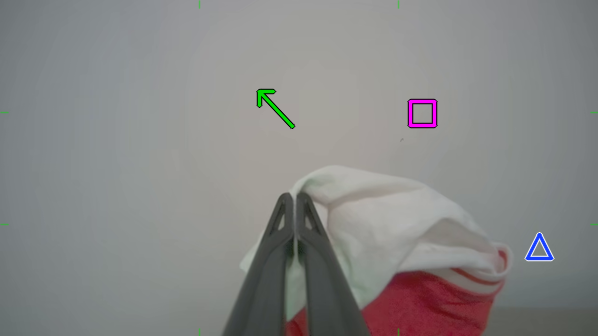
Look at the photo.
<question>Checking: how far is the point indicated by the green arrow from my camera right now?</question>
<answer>37.6 centimetres</answer>
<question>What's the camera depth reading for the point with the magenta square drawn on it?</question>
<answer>42.2 centimetres</answer>
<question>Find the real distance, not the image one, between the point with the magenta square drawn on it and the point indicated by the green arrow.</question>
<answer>29.6 centimetres</answer>
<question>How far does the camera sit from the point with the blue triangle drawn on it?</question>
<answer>44.8 centimetres</answer>
